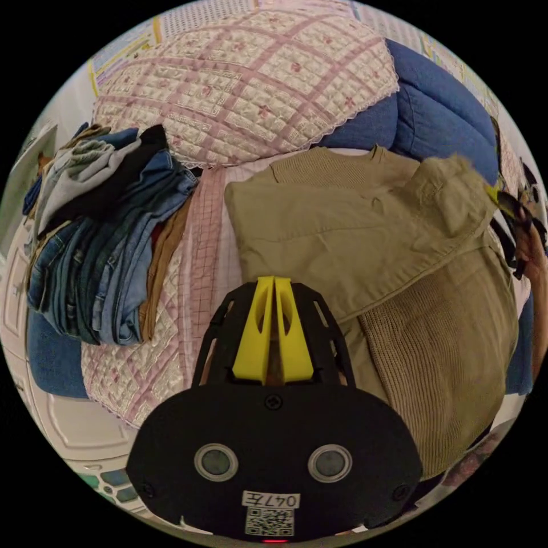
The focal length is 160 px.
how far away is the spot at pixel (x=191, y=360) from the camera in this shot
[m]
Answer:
0.33 meters
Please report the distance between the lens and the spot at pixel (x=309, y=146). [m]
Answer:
0.60 meters
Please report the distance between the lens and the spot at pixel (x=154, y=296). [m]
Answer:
0.42 meters
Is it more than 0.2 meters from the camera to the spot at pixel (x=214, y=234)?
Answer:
yes
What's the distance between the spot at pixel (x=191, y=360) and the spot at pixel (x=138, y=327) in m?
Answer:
0.21 meters
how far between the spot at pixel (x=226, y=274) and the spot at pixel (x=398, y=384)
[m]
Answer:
0.49 meters
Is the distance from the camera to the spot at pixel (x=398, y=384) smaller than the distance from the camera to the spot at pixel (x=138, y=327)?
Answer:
yes
